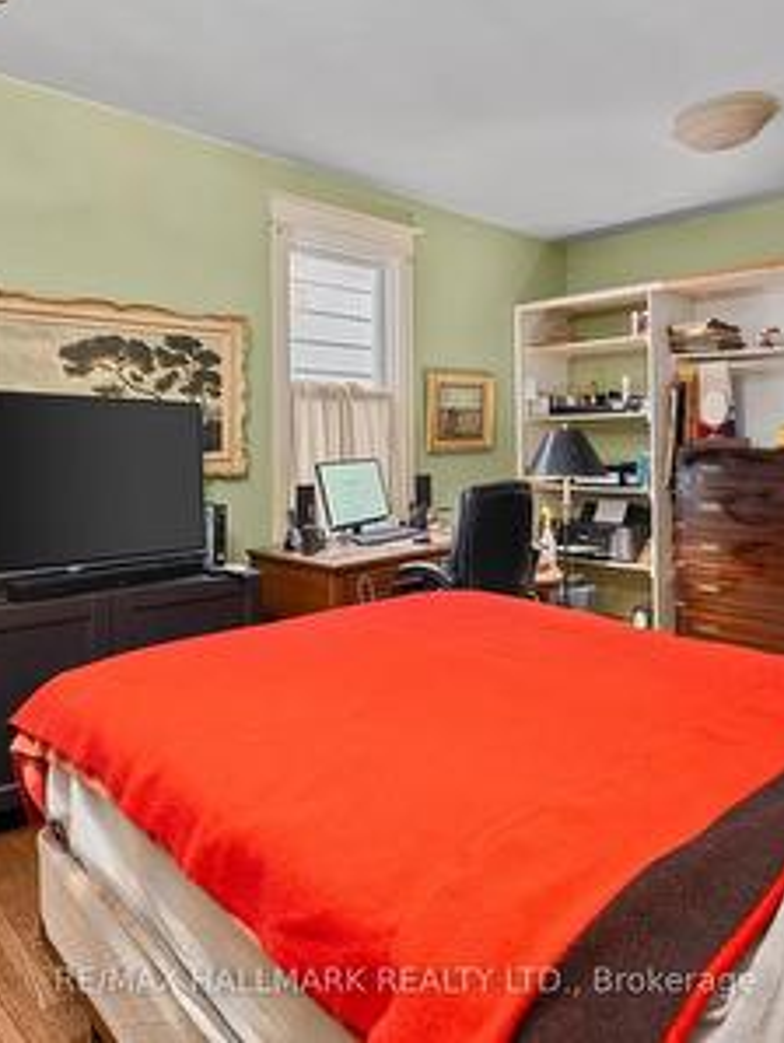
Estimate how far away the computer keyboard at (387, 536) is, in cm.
380.3
